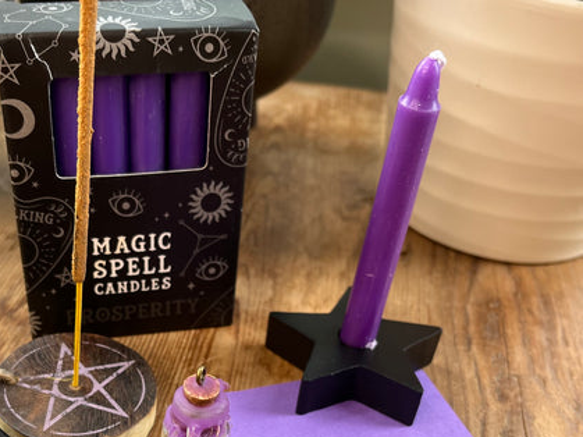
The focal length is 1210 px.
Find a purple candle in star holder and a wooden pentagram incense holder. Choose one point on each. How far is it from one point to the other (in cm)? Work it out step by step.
Purple candle in star holder: at (358, 313), depth ≈ 37.2 cm
Wooden pentagram incense holder: at (75, 408), depth ≈ 34.5 cm
Gap across the image ≈ 8.9 cm
Depth gap = 37.2 − 34.5 = 2.7 cm
Straight-line distance = √(gap across the image² + depth gap²) = √(8.9² + 2.7²) = 9.3 cm
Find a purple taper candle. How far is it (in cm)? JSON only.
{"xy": [394, 202], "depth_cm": 34.7}
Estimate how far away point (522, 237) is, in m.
0.431
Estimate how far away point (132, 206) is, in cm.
36.3
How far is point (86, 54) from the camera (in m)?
0.302
